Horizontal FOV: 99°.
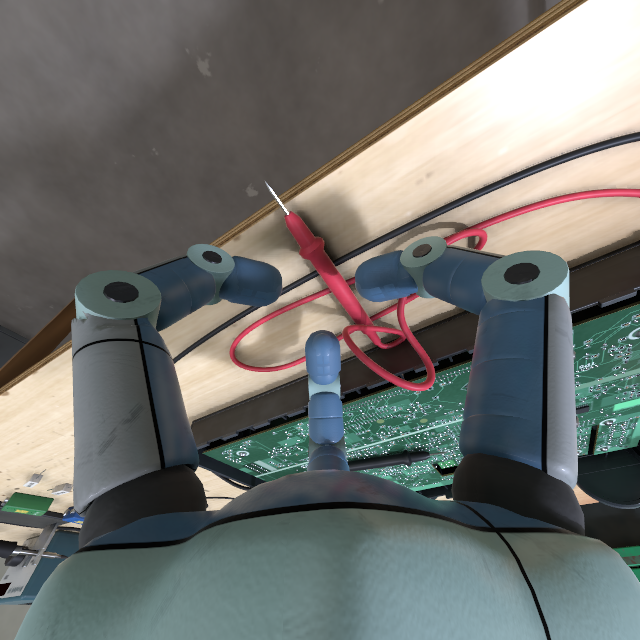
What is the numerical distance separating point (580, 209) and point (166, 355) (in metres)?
0.183

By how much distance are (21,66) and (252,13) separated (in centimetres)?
55.5

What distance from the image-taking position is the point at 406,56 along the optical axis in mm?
644

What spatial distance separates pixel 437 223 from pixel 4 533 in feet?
2.826

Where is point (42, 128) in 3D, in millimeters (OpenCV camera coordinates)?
(-726, -501, 715)

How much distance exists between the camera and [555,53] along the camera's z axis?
93 mm

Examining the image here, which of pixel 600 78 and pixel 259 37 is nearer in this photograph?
pixel 600 78

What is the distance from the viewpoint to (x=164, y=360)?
0.064 meters

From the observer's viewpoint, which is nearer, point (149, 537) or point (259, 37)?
point (149, 537)

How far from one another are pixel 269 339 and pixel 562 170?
0.171 m

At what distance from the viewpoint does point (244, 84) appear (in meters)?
0.669

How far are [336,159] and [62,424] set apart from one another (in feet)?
1.048

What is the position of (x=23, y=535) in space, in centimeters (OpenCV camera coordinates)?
(-56.3, 40.9, 51.9)

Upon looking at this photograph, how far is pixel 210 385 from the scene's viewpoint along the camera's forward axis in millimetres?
215

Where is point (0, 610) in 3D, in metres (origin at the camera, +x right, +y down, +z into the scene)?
(-1.340, 1.219, 1.147)

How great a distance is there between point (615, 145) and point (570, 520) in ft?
0.477

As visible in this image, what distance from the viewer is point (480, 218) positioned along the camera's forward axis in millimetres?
131

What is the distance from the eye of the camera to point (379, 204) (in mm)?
125

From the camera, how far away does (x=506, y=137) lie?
109 millimetres

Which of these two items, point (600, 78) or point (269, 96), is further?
point (269, 96)

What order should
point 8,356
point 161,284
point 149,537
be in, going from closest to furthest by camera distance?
point 149,537 → point 161,284 → point 8,356

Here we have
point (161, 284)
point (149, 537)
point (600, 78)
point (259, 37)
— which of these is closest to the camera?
point (149, 537)

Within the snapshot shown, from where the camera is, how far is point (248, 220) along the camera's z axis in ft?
0.455
